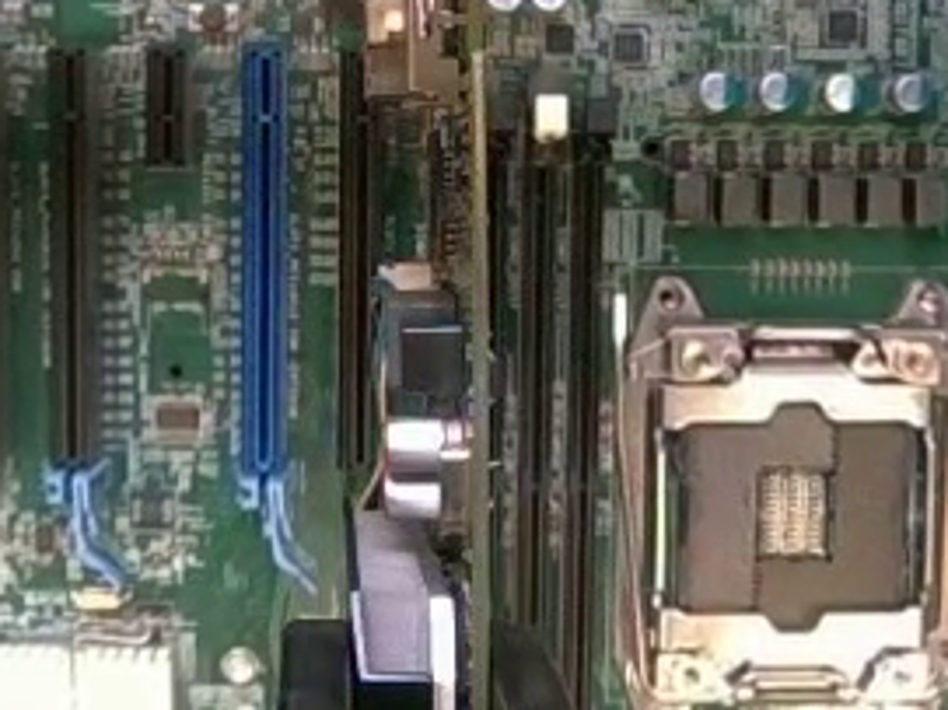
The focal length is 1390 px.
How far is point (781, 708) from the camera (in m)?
0.302
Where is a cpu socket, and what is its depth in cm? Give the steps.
Pixel: (792, 456)
Edges: (795, 323), (795, 701)
Apparent size = 701 - 323 = 378 px
Physical size: about 8.3 cm
Distance = focal length * physical size / apparent size = 1390 * 8.3 / 378 = 30.5 cm
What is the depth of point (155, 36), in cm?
29.5
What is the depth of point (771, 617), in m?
0.300
